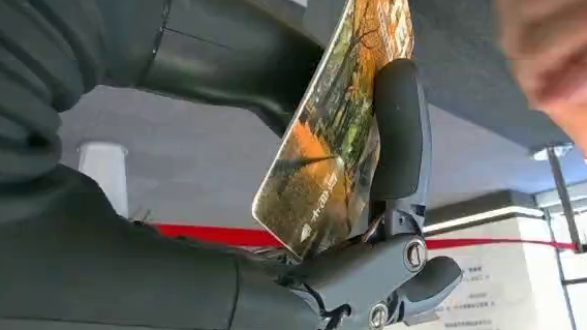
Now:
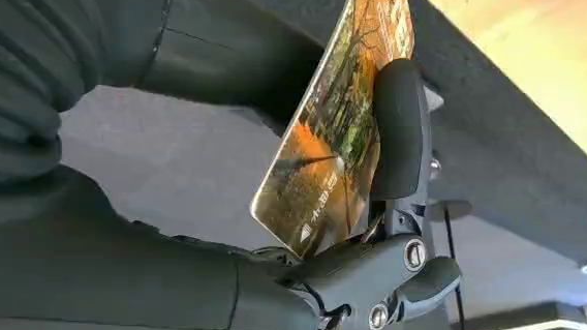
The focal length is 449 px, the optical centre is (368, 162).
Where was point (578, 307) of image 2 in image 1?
[530, 195]
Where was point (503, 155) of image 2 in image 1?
[456, 36]
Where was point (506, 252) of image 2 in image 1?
[463, 141]
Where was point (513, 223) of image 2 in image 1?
[468, 111]
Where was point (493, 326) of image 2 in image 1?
[453, 214]
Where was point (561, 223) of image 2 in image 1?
[514, 110]
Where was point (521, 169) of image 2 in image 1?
[474, 51]
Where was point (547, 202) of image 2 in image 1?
[500, 87]
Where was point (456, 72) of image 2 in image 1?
out of view
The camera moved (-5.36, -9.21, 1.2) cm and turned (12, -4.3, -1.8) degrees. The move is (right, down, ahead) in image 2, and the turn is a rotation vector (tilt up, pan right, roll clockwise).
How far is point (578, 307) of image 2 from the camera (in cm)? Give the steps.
Same point in image 1: (530, 195)
Lens distortion: small
With the camera's turn undone = (530, 195) rotated by (-12, 4.3, 1.8) degrees = (574, 301)
Shift in y = 301 − 307 = -6 px, too small to triangulate
Depth ≈ 531.1 cm
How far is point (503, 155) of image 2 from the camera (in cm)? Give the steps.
Same point in image 1: (456, 36)
Lens distortion: small
With the camera's turn undone = (456, 36) rotated by (-12, 4.3, 1.8) degrees = (490, 135)
Shift in y = 135 − 155 = -20 px
Pixels from centre = 135 − 162 = -27 px
Depth = (focal length × move down − pixels from centre × move ahead) / shift = (449 × (-9.21) − (-27) × 1.2) / (-20) = (-4135.29 − (-32.4)) / (-20) = -4102.89 / (-20) = 205.1 cm
